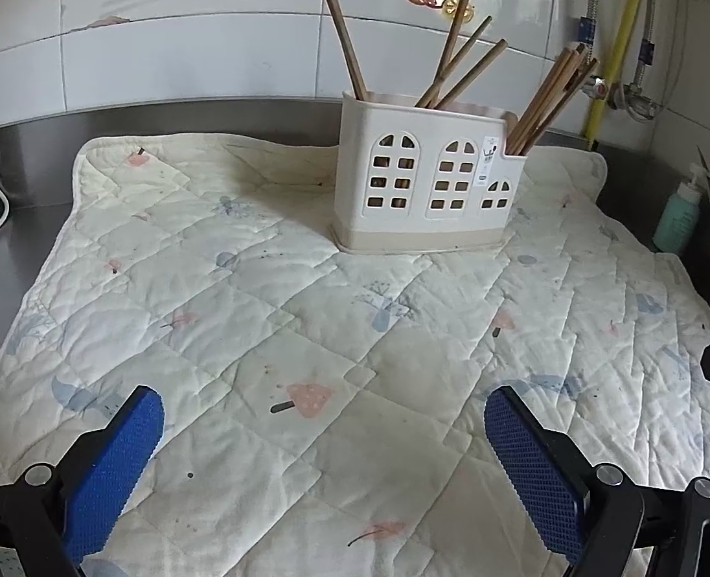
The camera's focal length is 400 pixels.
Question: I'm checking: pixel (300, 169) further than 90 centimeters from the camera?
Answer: no

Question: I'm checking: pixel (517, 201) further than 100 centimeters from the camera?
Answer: no

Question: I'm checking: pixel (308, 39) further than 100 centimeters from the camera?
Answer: no

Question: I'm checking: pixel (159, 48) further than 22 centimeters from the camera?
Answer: yes

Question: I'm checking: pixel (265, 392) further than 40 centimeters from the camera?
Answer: no

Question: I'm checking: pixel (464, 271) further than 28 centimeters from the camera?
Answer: yes

